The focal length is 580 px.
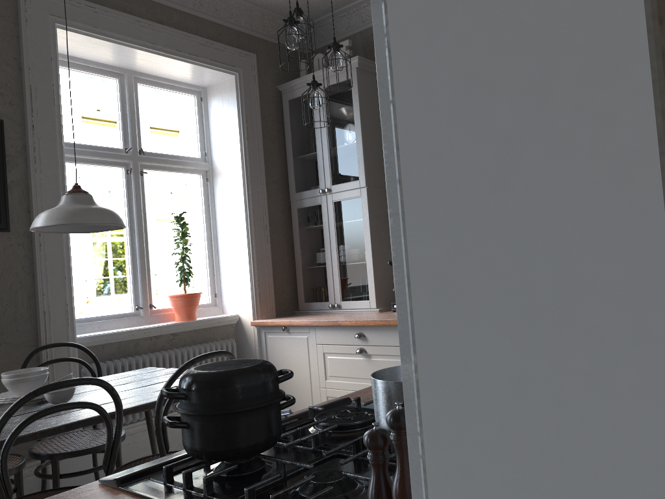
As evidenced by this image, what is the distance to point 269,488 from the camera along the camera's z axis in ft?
2.91

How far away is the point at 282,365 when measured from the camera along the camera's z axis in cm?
422

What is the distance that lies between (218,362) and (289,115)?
3942 mm

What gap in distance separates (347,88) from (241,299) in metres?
1.83

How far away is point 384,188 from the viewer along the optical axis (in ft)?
14.6

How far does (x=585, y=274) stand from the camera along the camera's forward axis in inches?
13.1

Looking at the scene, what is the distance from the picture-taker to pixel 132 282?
4.11m

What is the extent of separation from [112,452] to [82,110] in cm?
677

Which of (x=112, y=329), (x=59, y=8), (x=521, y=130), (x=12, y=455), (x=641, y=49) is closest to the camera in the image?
(x=641, y=49)

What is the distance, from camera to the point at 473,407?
0.38 m

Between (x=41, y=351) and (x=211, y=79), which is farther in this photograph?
(x=211, y=79)

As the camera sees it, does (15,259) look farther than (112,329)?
No

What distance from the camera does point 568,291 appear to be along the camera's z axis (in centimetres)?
34

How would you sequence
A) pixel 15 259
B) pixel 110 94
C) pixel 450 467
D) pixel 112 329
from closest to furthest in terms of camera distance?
pixel 450 467
pixel 15 259
pixel 112 329
pixel 110 94

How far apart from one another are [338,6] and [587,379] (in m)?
4.76

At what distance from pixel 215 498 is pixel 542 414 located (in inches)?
25.9

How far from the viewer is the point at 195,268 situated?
8733mm

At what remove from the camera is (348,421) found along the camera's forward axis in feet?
3.83

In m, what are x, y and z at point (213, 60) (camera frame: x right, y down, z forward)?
(-1.07, -1.41, 4.30)

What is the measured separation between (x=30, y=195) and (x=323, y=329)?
196 cm

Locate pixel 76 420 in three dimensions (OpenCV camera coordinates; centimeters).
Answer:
(-100, 61, 205)

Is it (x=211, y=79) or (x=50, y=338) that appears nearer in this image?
(x=50, y=338)

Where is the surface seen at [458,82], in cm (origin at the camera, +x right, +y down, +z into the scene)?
(7, -11, 38)
